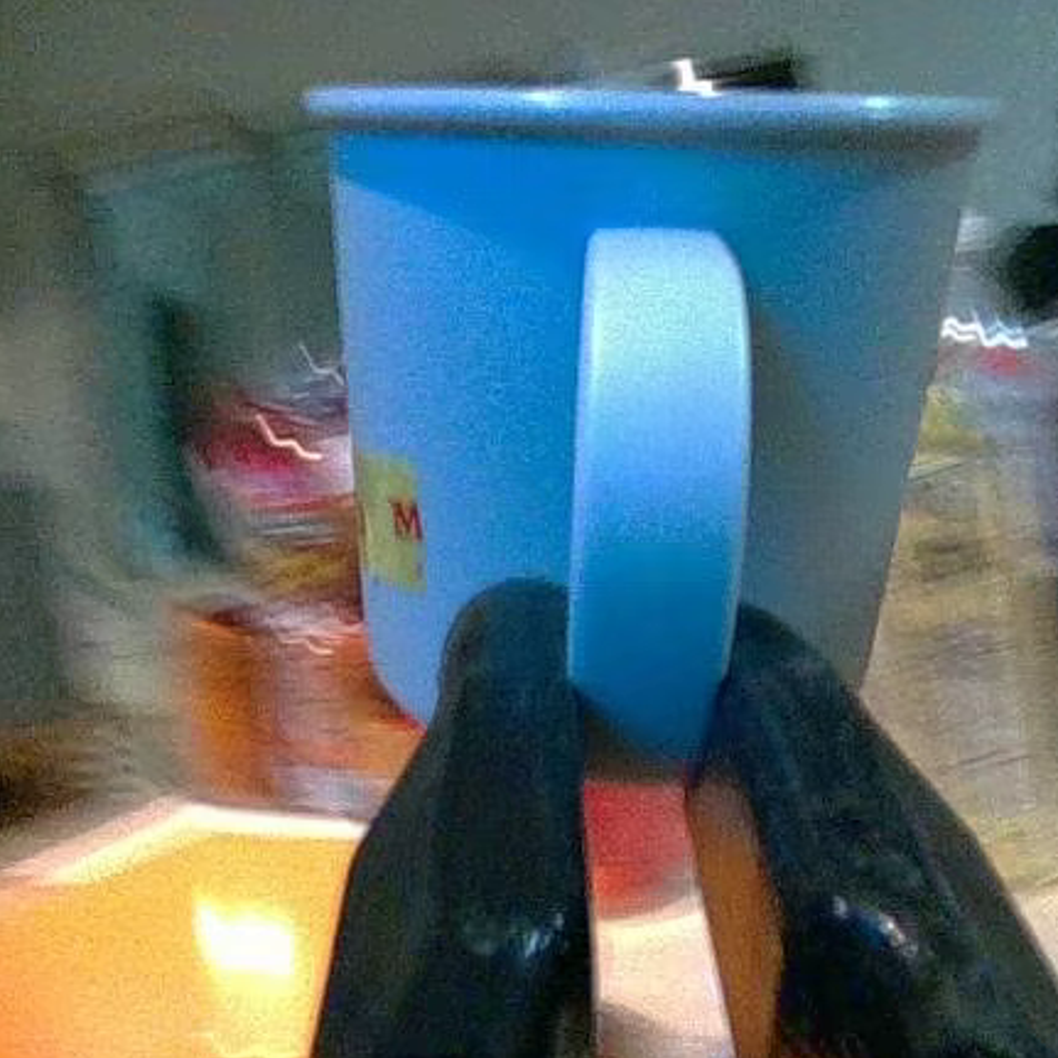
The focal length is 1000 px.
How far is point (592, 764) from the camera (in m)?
0.08
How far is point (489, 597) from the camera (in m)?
0.10
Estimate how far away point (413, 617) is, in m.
0.12
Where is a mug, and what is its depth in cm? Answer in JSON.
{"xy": [639, 312], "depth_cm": 7.9}
